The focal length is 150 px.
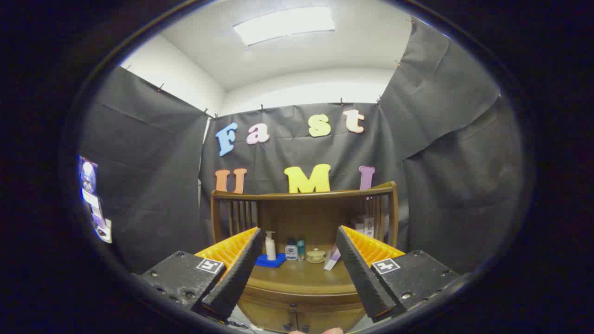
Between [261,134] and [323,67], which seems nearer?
[261,134]

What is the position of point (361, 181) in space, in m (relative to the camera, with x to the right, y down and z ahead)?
(0.458, 0.104, 1.066)

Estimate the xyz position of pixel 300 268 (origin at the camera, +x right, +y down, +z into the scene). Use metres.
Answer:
(-0.004, 0.513, 0.528)

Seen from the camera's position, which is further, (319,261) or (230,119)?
(230,119)

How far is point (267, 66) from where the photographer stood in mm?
1985

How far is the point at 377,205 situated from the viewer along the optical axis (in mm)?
476

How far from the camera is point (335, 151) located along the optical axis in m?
1.171

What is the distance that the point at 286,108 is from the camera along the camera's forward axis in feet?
4.640

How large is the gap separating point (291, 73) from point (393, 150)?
227.8 centimetres

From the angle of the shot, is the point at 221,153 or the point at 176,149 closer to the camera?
the point at 176,149

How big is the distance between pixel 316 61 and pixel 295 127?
181.8 centimetres

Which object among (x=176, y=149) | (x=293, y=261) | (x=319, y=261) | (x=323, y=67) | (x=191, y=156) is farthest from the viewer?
(x=323, y=67)

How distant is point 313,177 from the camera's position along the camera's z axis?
1130 millimetres

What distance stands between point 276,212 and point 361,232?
0.423m

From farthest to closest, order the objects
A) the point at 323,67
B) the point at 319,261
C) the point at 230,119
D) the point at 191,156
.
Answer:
1. the point at 323,67
2. the point at 230,119
3. the point at 191,156
4. the point at 319,261

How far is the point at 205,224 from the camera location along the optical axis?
42.05 inches

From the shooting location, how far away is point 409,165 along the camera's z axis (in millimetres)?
859

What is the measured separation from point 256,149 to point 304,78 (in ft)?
5.712

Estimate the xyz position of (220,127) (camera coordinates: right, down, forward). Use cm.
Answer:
(-89.0, -52.8, 140.6)

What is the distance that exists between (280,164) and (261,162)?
0.566ft

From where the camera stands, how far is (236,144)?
51.56 inches

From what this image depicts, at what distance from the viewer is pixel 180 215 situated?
855 mm

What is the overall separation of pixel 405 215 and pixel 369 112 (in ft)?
3.535
